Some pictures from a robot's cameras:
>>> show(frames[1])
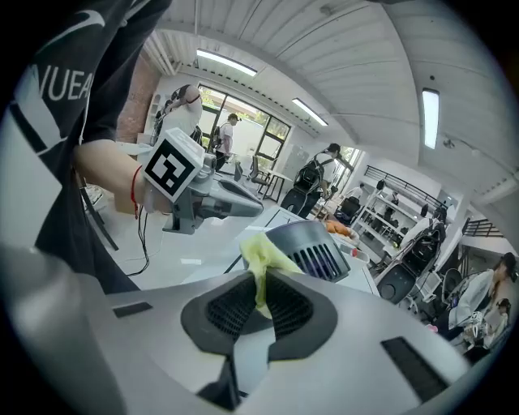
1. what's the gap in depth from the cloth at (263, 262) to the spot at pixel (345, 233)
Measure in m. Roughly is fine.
Around 2.3 m.
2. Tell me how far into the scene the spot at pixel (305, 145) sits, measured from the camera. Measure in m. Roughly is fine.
Around 4.5 m.
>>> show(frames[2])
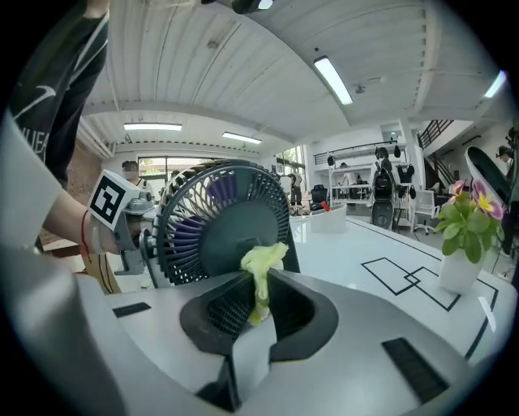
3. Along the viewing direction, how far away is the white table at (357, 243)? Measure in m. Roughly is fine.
Around 0.3 m.
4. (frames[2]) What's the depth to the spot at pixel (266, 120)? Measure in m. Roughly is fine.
Around 2.7 m.
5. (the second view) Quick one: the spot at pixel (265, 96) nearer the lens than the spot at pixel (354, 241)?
No.
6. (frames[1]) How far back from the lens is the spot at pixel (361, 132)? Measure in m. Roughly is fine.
Around 2.5 m.
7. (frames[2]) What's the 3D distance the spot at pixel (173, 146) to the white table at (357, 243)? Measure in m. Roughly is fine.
Around 4.6 m.
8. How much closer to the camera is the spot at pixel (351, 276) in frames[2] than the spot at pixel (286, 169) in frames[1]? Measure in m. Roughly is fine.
4.1 m.
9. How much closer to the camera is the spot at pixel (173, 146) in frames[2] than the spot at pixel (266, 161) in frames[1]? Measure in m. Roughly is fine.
1.6 m.
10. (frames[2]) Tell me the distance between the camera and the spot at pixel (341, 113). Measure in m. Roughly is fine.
Around 2.1 m.
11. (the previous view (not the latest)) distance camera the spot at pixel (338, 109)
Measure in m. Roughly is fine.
Around 2.1 m.
